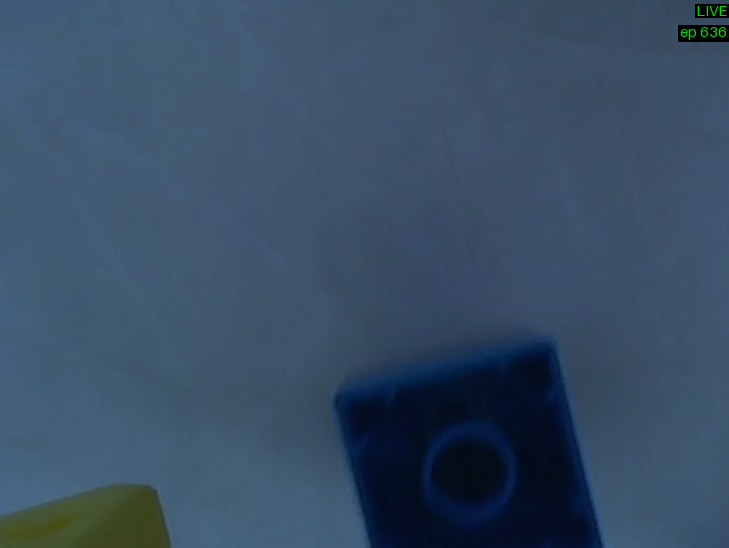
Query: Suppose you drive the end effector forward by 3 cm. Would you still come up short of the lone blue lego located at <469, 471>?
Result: no
